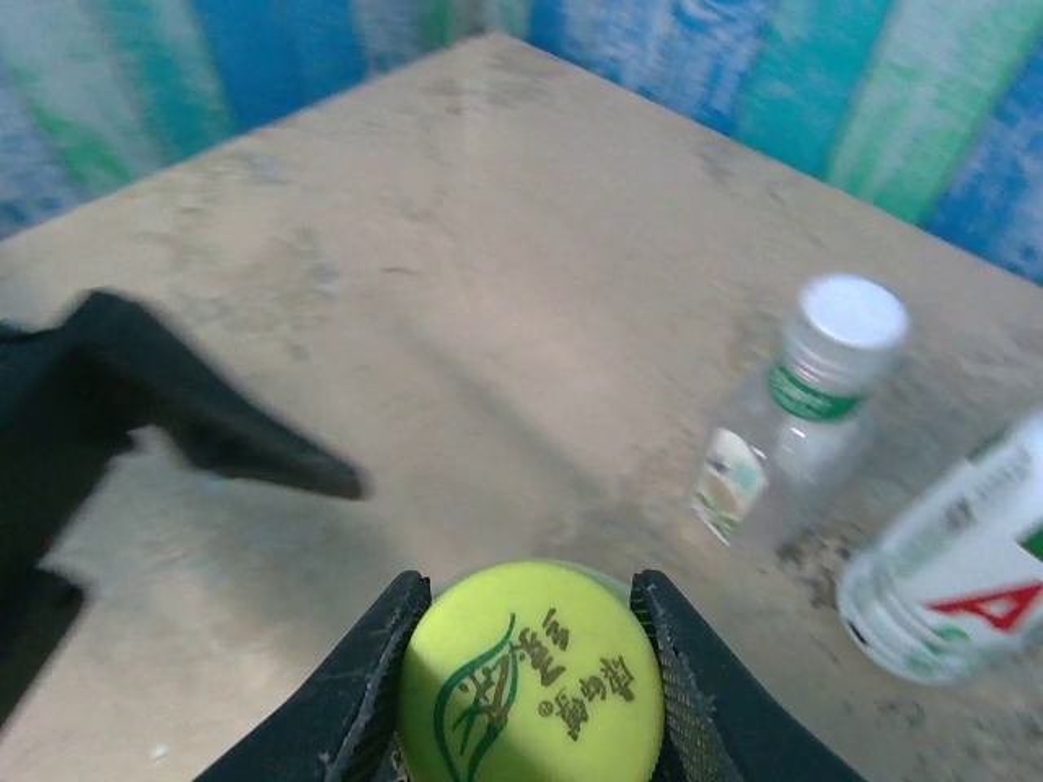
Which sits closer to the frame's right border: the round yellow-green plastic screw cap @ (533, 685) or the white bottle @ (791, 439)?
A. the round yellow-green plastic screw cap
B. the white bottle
B
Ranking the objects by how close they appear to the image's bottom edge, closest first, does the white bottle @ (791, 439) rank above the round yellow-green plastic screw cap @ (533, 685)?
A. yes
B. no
B
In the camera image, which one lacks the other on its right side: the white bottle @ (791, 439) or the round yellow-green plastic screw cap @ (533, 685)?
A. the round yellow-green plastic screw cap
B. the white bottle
B
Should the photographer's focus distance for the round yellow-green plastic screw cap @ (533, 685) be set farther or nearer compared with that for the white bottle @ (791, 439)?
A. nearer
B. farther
A
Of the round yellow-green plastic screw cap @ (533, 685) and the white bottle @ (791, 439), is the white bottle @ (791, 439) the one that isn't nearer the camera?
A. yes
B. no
A
